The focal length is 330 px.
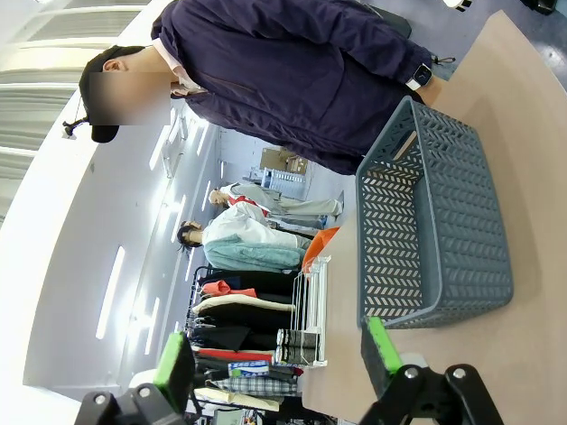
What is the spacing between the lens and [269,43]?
0.663m

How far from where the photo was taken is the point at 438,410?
85 millimetres

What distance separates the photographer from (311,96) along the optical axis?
28.13 inches

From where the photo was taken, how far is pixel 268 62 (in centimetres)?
68.2

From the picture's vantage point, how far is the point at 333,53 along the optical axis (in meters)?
0.668

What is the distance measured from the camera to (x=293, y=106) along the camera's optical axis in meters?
0.734

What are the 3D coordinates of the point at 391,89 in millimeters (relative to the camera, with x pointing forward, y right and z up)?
(695, 248, 283)

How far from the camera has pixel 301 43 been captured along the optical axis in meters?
0.664

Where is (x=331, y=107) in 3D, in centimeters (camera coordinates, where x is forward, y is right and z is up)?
(72.2, 11.0, 23.9)

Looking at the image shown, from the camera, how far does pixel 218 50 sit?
2.214 ft

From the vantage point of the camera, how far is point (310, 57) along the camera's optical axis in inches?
26.66
